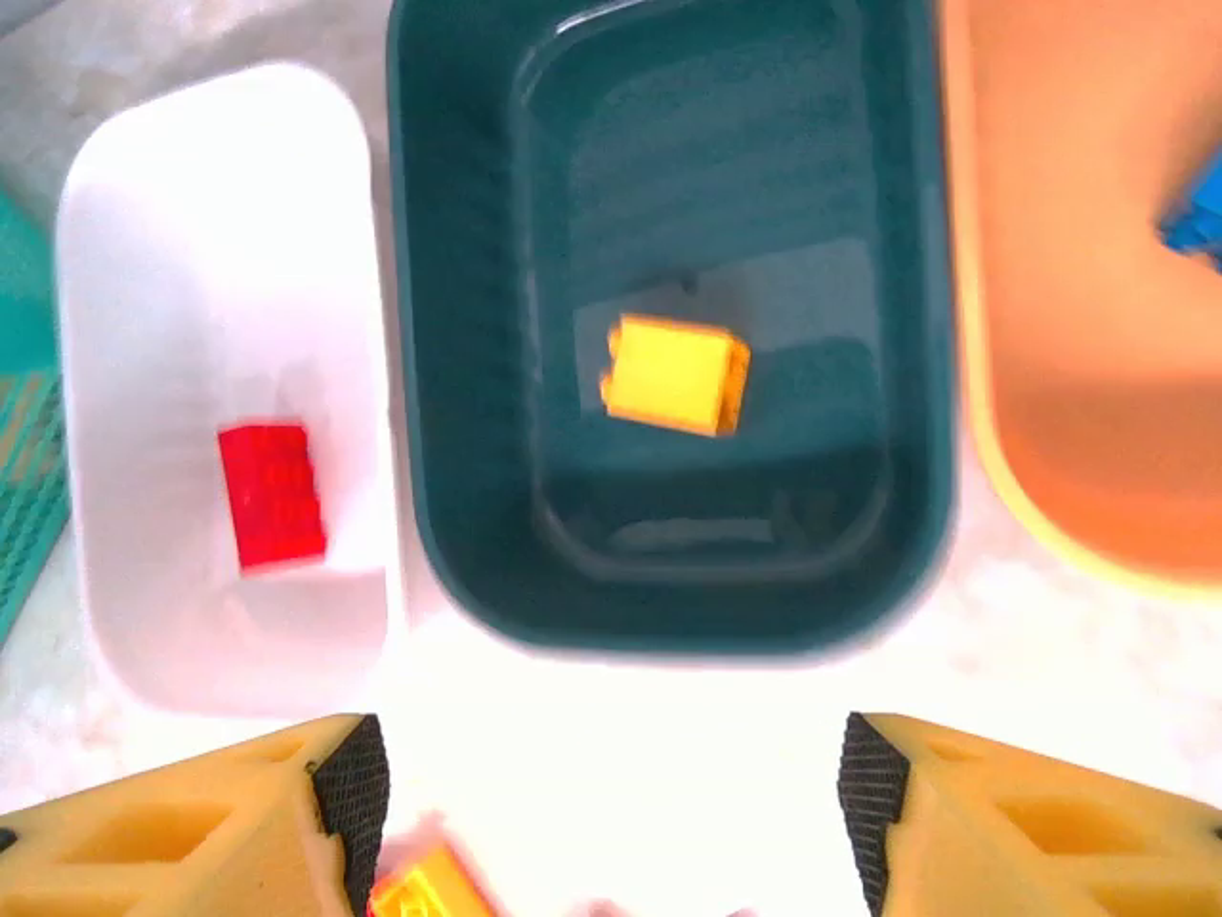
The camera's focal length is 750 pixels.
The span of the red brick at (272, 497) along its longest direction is six centimetres.
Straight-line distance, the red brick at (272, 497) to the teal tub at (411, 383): twelve centimetres.
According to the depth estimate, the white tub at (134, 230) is thirty-three centimetres from the camera.
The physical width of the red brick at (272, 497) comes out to four centimetres.
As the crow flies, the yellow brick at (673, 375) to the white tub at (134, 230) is twenty-six centimetres.
